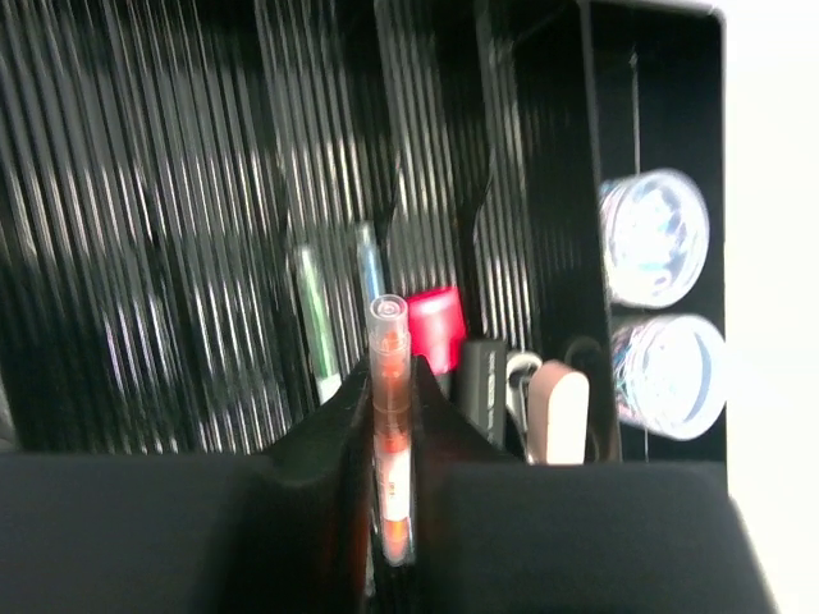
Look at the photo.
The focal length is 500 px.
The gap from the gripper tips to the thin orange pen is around 3.2 cm.
